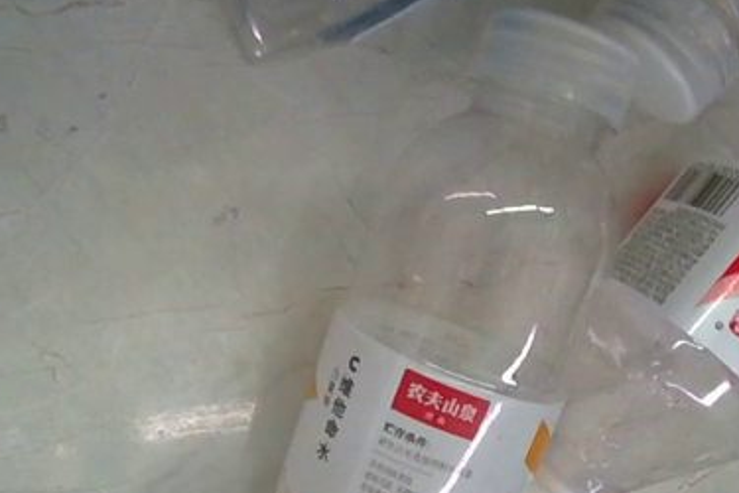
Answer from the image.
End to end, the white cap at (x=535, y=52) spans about four centimetres.
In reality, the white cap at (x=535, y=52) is two centimetres wide.
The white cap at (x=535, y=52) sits eighteen centimetres from the camera.
